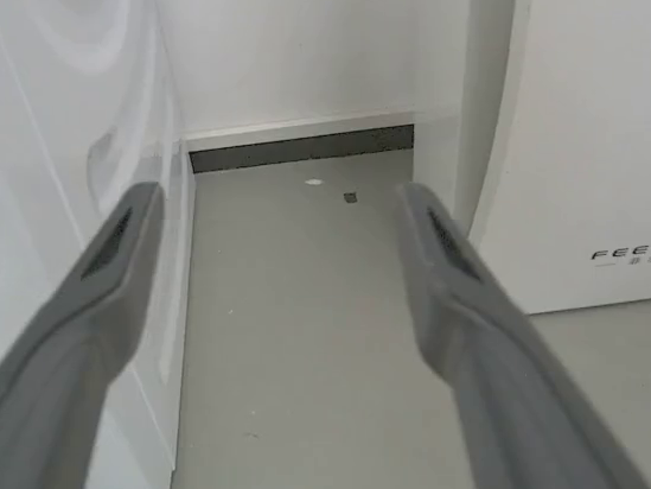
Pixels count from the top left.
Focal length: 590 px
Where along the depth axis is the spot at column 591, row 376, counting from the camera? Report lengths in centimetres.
61.1 cm.

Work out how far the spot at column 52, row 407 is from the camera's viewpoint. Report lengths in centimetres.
6.9 cm.

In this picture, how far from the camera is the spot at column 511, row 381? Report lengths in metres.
0.079 m.

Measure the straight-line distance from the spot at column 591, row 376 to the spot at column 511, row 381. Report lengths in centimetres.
59.0 cm.

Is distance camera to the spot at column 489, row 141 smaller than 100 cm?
Yes.

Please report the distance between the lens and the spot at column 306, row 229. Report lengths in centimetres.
78.7 cm.

